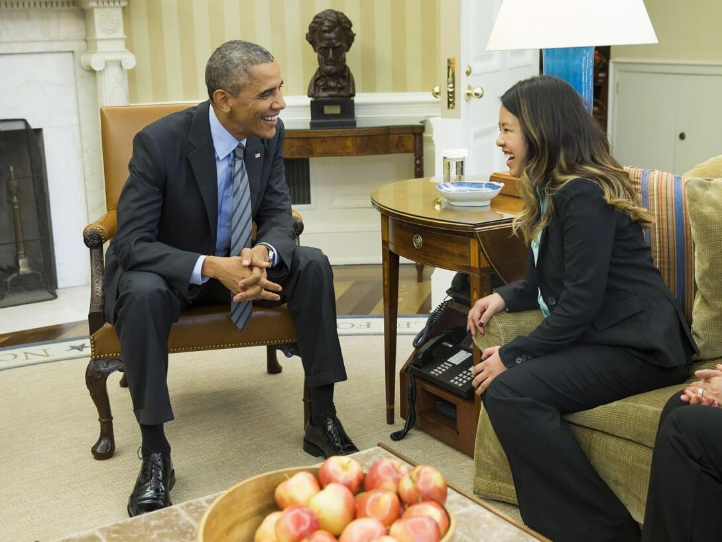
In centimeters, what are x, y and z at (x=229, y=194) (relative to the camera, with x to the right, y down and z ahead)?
(-38, -22, 256)

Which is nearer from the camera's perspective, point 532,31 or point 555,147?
point 555,147

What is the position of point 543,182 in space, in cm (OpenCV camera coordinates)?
(41, -20, 202)

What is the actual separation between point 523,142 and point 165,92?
3028 mm

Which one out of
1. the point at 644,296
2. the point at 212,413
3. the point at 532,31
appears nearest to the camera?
the point at 644,296

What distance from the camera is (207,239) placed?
8.46 feet

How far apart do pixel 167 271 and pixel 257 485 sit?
3.65ft

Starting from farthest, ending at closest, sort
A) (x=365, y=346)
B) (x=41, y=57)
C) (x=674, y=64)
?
(x=674, y=64)
(x=41, y=57)
(x=365, y=346)

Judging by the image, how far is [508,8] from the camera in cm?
245

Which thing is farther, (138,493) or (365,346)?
(365,346)

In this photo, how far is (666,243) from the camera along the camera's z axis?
2207 mm

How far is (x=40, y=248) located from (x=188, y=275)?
7.90 ft

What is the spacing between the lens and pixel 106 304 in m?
2.49

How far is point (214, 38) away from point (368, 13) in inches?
31.9

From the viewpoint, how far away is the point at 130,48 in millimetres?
4556

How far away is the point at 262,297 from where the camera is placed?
7.90 feet

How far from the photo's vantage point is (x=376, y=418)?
9.31ft

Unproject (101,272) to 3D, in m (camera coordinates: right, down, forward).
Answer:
(-0.74, 0.00, 2.57)

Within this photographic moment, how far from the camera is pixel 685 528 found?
1.67 meters

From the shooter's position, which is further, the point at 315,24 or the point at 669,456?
the point at 315,24

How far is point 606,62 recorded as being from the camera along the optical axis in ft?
20.9

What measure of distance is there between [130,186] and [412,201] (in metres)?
0.79

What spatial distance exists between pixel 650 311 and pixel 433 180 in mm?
1129
